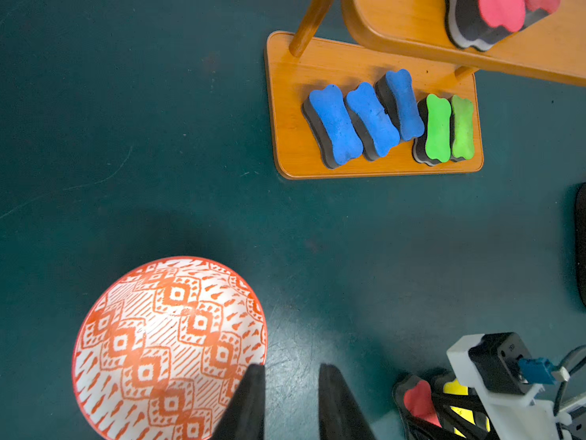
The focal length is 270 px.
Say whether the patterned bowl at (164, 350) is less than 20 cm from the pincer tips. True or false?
true

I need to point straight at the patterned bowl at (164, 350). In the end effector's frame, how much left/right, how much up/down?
left by 10.0 cm, down by 8.3 cm

